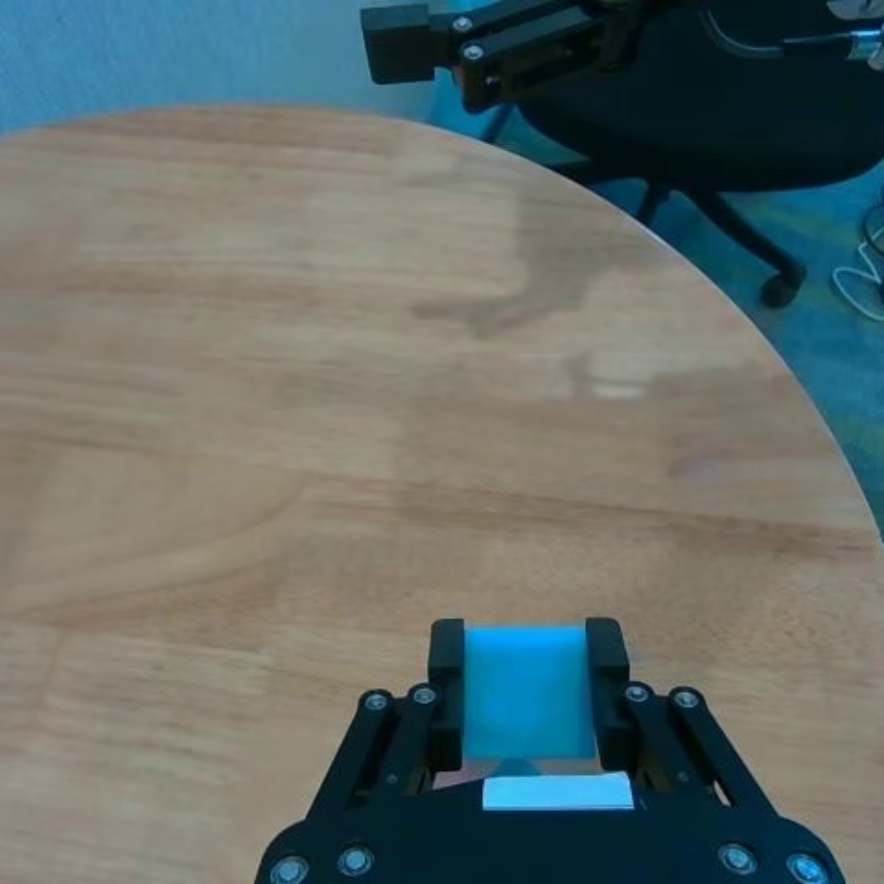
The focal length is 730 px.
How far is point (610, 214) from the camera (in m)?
0.377
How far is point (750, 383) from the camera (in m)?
0.326
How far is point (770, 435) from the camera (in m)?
0.313
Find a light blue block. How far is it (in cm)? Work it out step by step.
Location: (529, 708)
Endpoints: (527, 626), (529, 757)
Apparent span = sqrt((529 - 527)^2 + (757 - 626)^2) = 131 px
Actual span: about 2.9 cm
Distance from the camera = focal length * actual span / apparent span = 730 * 2.9 / 131 = 16.2 cm
